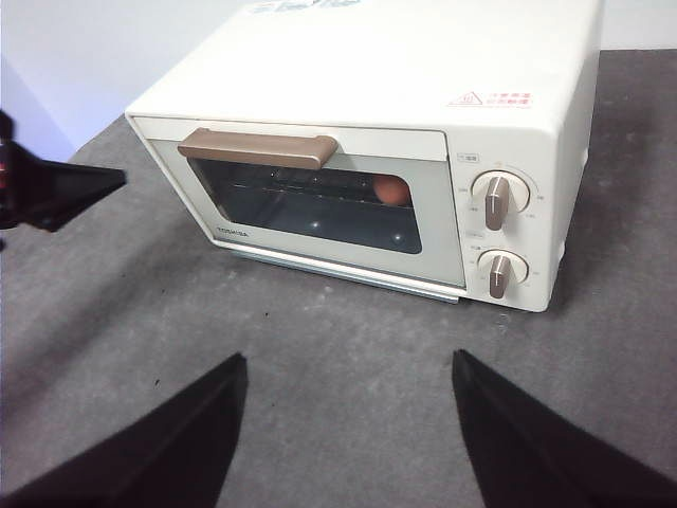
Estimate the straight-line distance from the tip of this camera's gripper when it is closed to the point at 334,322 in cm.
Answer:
34.2

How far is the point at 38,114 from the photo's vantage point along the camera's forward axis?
121.6 cm

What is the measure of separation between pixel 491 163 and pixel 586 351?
189 mm

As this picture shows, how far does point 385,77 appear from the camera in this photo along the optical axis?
34.1 centimetres

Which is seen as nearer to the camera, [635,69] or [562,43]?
[562,43]

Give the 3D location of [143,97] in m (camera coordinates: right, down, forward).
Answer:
(-0.181, -0.138, 0.427)

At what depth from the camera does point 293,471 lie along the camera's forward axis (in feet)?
1.234

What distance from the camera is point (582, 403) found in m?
0.356

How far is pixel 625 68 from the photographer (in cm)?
61.6

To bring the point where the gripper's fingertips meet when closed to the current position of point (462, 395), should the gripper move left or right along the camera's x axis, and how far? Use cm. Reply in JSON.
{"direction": "right", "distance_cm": 2.5}

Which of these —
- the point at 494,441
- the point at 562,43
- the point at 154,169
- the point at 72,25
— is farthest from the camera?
the point at 72,25

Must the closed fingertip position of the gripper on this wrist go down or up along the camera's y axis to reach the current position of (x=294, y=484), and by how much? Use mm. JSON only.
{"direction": "down", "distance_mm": 149}

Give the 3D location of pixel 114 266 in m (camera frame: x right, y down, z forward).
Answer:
(-0.295, 0.017, 0.609)

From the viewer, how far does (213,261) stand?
0.568 m

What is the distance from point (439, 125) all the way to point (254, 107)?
0.148m

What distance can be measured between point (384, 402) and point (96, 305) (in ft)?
1.226

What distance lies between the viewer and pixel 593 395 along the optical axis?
14.10 inches

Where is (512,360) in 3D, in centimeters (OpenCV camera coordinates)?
(13.6, 8.8, 39.2)

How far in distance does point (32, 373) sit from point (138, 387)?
0.145 m

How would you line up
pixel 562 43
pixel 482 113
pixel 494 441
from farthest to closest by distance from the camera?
pixel 562 43
pixel 482 113
pixel 494 441

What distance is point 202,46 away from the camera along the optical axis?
0.473 metres

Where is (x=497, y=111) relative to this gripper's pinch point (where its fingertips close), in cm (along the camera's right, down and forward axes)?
(8.7, -11.2, 15.7)

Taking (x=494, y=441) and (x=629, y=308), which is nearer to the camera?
(x=494, y=441)

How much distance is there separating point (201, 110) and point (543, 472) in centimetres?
37.0

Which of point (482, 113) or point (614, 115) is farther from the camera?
point (614, 115)

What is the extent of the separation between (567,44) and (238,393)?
1.013 feet

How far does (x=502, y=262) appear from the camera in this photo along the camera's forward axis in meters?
0.346
